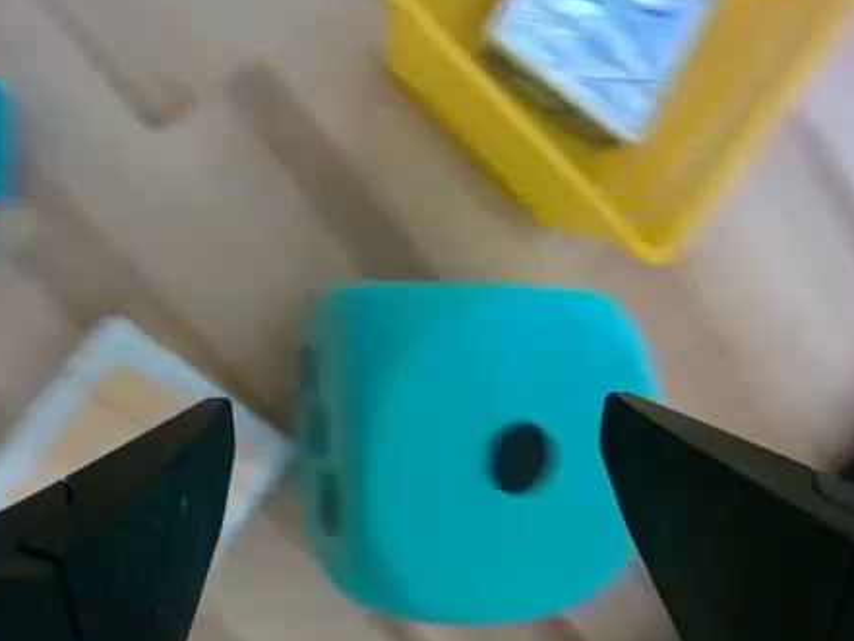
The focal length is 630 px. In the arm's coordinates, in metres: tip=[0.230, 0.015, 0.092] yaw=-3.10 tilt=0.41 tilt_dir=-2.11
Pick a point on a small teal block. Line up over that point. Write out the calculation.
Small teal block: pixel (461, 376)
Spot straight below the gripper: (393, 405)
Gap right in the image ≈ 0.015 m
Gap up in the image ≈ 0.006 m
Image right, in the arm's axes = (cos(yaw), sin(yaw)) = (cos(-3.10), sin(-3.10)) = (-0.999, -0.042)
Image up, in the arm's axes = (-sin(yaw), cos(yaw)) = (0.042, -0.999)
Move = gap right * image right + gap up * image up = 0.015 * (-0.999, -0.042) + 0.006 * (0.042, -0.999) = (-0.015, -0.007) m
Target = tip + move = (0.230, 0.015) + (-0.015, -0.007) = (0.215, 0.008) m
Length of the move = sqrt((-0.015)^2 + (-0.007)^2) = 0.017 m
Lined up before the move (within 0.02 m)? 0.017 < 0.02, so yes
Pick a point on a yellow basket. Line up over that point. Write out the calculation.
Yellow basket: pixel (630, 194)
Spot straight below the gripper: (393, 405)
Gap right in the image ≈ 0.100 m
Gap up in the image ≈ 0.061 m
Image right, in the arm's axes = (cos(yaw), sin(yaw)) = (cos(-3.10), sin(-3.10)) = (-0.999, -0.042)
Image up, in the arm's axes = (-sin(yaw), cos(yaw)) = (0.042, -0.999)
Move = gap right * image right + gap up * image up = 0.100 * (-0.999, -0.042) + 0.061 * (0.042, -0.999) = (-0.097, -0.065) m
Target = tip + move = (0.230, 0.015) + (-0.097, -0.065) = (0.133, -0.050) m
Length of the move = sqrt((-0.097)^2 + (-0.065)^2) = 0.117 m
Lined up before the move (within 0.02 m)? 0.117 >= 0.02, so no
